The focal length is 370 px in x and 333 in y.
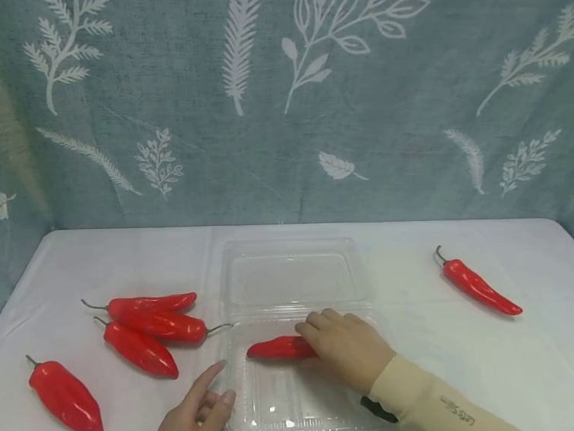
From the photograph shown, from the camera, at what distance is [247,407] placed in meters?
0.467

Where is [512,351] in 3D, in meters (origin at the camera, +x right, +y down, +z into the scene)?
(0.322, 0.215, 0.551)

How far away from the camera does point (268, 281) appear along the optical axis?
0.608m

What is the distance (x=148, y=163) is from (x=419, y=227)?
514 millimetres

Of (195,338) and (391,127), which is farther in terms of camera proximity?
(391,127)

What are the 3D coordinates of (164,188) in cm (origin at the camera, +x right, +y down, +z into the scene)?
(-21.3, -5.3, 63.9)

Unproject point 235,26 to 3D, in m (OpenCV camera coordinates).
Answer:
(-0.064, -0.255, 0.458)

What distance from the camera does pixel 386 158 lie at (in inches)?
25.21

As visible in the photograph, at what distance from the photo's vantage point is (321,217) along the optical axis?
0.722 meters

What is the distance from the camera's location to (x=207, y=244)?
0.668m

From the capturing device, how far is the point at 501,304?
0.586 meters

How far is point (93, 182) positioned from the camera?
2.001 feet

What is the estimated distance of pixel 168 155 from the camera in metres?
0.595

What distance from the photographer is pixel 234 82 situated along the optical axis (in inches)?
19.90

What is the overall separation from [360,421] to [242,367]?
0.164 meters

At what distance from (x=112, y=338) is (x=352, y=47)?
0.538 m

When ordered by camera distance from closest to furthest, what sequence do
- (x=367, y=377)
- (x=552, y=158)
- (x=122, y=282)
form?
(x=367, y=377), (x=122, y=282), (x=552, y=158)

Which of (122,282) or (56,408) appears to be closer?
(56,408)

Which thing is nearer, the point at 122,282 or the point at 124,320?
the point at 124,320

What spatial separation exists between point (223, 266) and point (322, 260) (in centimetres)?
17.2

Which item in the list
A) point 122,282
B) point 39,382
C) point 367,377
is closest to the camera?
point 367,377

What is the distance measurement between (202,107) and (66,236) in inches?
14.90

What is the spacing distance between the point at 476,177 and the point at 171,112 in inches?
20.84
